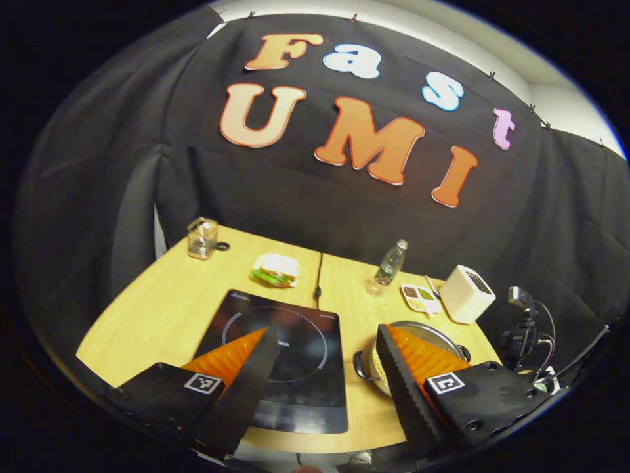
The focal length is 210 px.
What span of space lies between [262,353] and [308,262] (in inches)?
23.59

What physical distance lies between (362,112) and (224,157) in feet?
1.743

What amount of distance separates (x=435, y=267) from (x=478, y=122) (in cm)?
73.6

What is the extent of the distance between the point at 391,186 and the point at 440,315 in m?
0.543

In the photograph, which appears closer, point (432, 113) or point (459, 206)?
point (432, 113)

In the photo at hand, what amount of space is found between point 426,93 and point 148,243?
1.324 meters

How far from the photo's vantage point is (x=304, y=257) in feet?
2.405

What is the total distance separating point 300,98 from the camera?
0.557 m

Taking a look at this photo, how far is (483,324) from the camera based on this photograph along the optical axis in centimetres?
80.8

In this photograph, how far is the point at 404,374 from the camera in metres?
0.076

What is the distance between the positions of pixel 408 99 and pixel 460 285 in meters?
0.742

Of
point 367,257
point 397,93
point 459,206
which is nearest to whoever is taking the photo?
point 397,93

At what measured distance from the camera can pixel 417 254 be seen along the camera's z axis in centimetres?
79.8

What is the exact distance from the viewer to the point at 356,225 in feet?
2.538

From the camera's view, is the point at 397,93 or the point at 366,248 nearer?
the point at 397,93

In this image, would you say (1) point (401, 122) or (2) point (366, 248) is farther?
(2) point (366, 248)

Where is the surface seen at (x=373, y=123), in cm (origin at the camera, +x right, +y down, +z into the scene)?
(18.9, -42.4, 58.2)

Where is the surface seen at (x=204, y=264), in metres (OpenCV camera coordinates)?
(-0.320, 0.090, 0.542)

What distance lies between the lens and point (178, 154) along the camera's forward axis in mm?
689

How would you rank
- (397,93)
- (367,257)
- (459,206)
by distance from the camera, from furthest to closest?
(367,257) → (459,206) → (397,93)

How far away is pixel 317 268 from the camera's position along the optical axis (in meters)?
0.687

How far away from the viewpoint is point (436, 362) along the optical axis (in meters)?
0.081

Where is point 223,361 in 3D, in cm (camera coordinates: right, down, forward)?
(-5.2, 7.9, 9.0)
